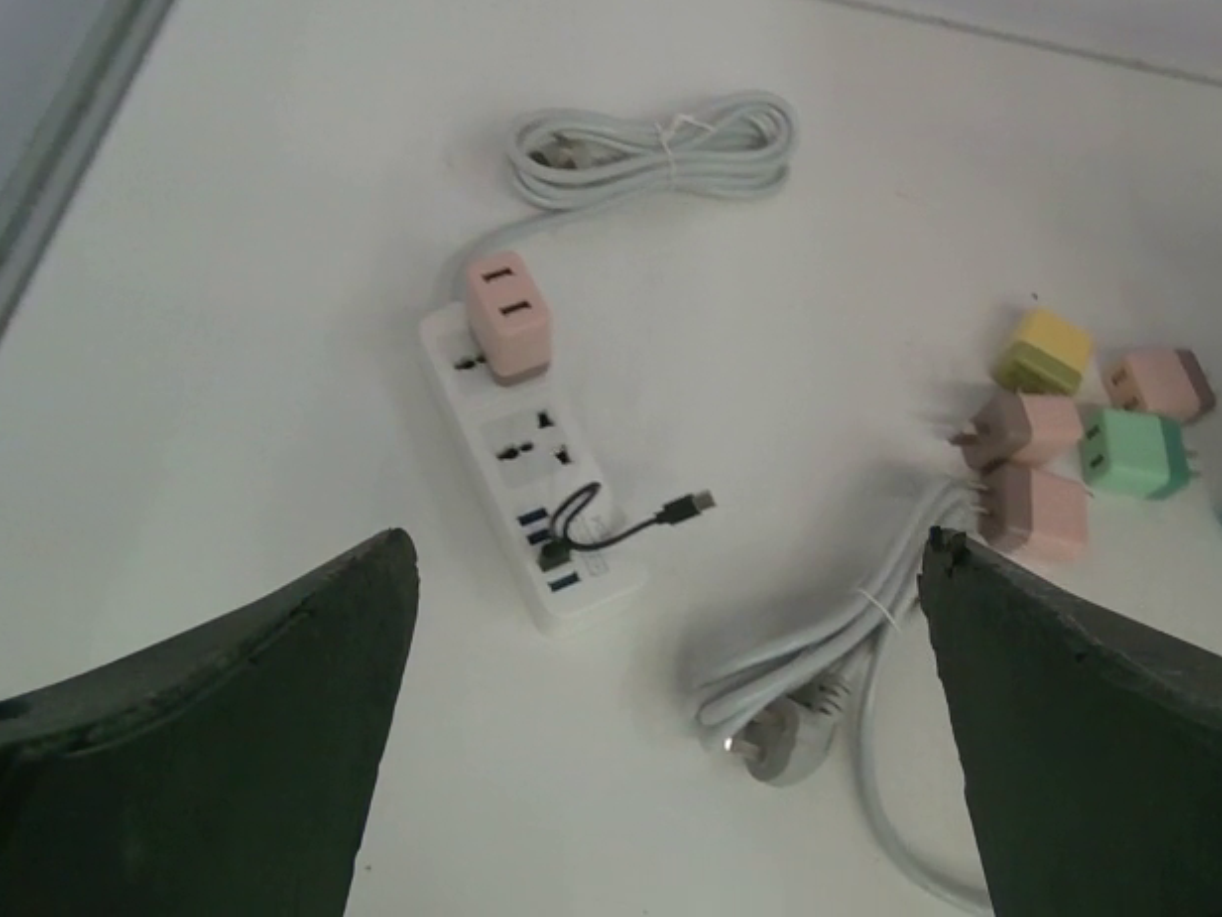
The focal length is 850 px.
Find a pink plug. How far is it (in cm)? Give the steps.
Pixel: (506, 302)
Edges: (481, 258), (536, 375)
Apparent size = sqrt((536 - 481)^2 + (375 - 258)^2) = 129 px
True size: about 5.5 cm
Distance from the camera = focal length * true size / apparent size = 850 * 5.5 / 129 = 36.2 cm
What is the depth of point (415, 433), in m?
0.401
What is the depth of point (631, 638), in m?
0.376
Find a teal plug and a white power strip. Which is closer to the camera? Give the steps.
Teal plug: at (1137, 465), depth: about 43.9 cm
White power strip: at (516, 429), depth: about 37.8 cm
Compare the depths: 37.8 < 43.9
Closer: white power strip
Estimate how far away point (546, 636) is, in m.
0.368
